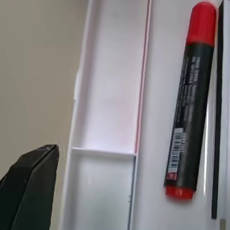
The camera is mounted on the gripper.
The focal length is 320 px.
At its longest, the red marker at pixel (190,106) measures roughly one hundred twenty-six millimetres.
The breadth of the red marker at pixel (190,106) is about eighteen millimetres.
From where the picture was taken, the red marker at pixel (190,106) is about one hundred eighty-seven millimetres away.
